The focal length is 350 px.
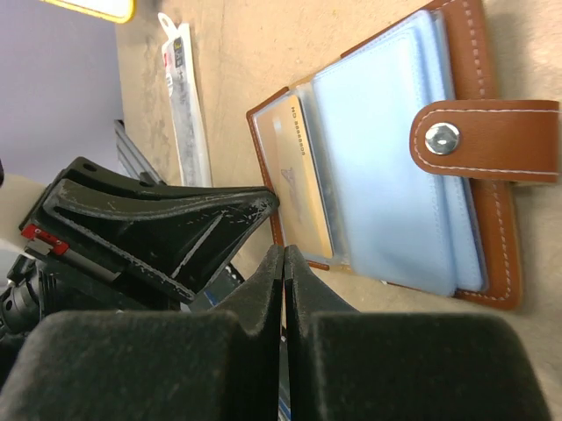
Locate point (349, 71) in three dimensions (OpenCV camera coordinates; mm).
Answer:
(25, -57, 137)

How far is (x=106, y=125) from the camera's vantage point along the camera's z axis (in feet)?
2.102

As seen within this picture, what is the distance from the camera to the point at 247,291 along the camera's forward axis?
0.305 ft

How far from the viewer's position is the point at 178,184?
16.15 inches

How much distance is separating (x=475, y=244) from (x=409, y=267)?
2.8 centimetres

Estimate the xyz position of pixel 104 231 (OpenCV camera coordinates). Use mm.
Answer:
(-98, 9, 183)

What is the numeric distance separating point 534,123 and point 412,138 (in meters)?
0.031

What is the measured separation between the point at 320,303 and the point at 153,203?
0.142 m

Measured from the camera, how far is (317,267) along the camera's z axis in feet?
0.676

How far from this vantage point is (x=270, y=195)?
0.215m

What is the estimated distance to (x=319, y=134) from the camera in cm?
16.1

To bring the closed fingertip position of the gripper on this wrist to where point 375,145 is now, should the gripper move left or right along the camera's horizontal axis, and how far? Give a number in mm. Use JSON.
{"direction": "right", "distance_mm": 36}

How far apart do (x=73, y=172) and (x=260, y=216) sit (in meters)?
0.108

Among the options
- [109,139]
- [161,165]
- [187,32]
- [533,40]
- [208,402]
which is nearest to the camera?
[208,402]

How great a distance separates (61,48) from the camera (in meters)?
0.546

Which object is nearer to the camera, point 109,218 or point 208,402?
point 208,402

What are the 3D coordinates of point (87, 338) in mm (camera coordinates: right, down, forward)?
(-19, 12, 33)

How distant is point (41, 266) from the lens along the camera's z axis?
0.168 meters

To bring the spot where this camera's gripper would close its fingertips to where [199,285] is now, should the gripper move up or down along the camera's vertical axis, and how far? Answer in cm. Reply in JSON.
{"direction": "down", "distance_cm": 2.8}

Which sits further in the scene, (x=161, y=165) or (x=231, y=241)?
(x=161, y=165)

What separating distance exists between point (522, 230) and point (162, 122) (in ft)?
1.311

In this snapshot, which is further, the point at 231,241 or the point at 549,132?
the point at 231,241

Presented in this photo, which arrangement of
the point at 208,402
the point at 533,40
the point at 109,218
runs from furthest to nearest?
the point at 109,218
the point at 533,40
the point at 208,402

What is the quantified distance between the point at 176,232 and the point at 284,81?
0.110 metres

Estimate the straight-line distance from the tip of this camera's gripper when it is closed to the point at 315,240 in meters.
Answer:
0.042

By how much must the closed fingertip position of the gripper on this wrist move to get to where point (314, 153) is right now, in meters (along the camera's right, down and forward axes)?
(0.015, -0.046, 0.018)

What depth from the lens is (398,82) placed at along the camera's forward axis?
120mm
